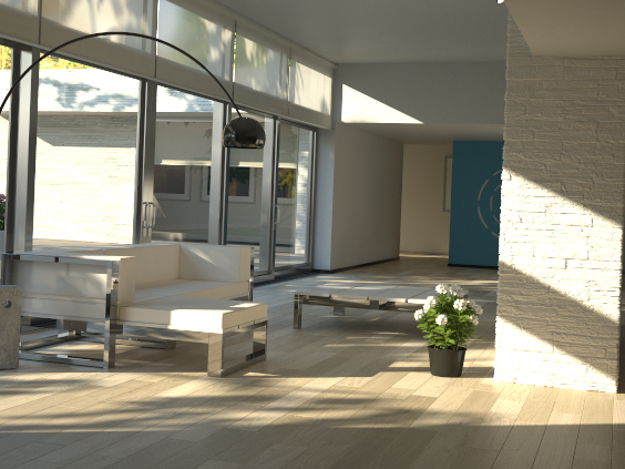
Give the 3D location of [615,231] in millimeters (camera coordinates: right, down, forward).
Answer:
(1747, -22, 5764)

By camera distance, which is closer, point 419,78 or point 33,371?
point 33,371

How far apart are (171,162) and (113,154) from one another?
1.13m

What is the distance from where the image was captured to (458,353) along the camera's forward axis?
604cm

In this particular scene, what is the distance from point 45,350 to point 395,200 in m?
12.4

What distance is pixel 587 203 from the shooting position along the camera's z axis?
19.1 feet

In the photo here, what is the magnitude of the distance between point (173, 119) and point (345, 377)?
13.9ft

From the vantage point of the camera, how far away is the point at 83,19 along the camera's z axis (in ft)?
24.8

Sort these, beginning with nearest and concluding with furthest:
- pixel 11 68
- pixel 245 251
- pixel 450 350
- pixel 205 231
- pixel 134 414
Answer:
pixel 134 414 < pixel 450 350 < pixel 11 68 < pixel 245 251 < pixel 205 231

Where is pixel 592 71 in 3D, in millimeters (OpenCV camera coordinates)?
(1630, -953, 5786)

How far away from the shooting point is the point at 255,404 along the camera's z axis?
197 inches

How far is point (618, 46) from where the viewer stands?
5.42 m

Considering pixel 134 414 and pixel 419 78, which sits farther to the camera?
pixel 419 78

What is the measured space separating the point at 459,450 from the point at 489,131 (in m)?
11.1

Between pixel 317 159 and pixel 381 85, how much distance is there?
1406mm

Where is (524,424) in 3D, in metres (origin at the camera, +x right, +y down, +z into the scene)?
(1.03, 0.92, 4.86)

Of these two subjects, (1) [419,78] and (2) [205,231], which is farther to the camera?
(1) [419,78]

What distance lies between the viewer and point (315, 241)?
47.2ft

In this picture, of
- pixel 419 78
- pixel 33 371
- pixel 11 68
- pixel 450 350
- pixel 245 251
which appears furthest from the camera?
pixel 419 78

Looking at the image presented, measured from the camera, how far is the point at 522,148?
19.4 feet

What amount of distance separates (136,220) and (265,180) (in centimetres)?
361

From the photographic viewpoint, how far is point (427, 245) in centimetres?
2125

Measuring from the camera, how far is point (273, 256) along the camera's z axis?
12432 millimetres
